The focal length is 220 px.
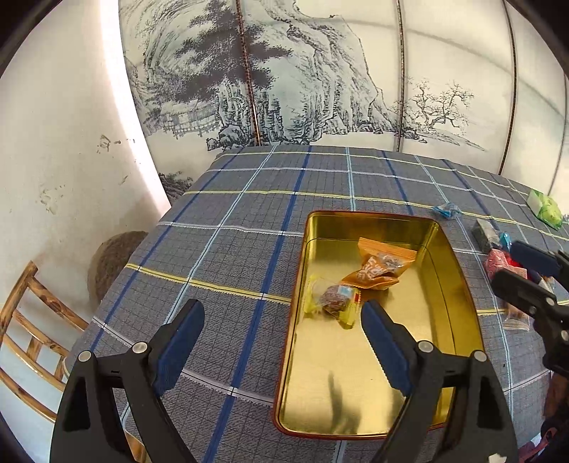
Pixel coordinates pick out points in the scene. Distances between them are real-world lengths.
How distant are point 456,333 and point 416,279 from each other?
0.293 feet

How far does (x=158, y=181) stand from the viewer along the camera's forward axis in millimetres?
864

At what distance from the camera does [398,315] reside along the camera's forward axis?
0.671 ft

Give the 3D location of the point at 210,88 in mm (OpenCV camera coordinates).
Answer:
(-243, -515, 571)

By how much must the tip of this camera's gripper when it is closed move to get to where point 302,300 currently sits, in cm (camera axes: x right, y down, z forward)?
(2.1, 2.6, 9.5)

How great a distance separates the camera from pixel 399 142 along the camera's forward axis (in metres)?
0.626

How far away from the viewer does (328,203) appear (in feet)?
1.184

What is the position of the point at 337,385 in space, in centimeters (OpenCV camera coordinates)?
(4.8, 12.7, 16.2)

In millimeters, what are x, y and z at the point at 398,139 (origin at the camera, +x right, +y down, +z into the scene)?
(397, -355, 619)

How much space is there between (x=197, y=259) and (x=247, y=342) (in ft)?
0.476

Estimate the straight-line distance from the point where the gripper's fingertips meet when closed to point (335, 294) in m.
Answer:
0.092

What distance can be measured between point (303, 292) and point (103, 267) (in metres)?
0.746

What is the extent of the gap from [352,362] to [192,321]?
6.11 inches

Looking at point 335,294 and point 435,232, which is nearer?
point 335,294

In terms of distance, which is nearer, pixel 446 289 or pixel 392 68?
pixel 446 289

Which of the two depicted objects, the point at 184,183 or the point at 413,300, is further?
the point at 184,183

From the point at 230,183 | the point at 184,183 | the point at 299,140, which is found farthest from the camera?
the point at 184,183

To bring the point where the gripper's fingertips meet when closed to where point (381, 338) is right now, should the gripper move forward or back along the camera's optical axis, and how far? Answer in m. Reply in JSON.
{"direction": "back", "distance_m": 0.047}

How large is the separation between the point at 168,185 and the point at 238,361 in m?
0.922

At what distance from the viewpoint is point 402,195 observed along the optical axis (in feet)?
1.198

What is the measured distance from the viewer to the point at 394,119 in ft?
1.893

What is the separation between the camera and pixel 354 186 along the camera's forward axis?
1.306ft

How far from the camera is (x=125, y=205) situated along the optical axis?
2.470 feet

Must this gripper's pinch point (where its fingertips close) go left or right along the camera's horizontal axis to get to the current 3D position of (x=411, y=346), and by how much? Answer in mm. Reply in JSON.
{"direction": "right", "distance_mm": 51}

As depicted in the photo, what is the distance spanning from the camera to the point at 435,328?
183mm

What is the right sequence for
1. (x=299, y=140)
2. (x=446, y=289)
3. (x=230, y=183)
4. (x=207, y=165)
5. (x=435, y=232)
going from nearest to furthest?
(x=446, y=289)
(x=435, y=232)
(x=230, y=183)
(x=299, y=140)
(x=207, y=165)

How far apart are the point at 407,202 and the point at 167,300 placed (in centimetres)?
41.3
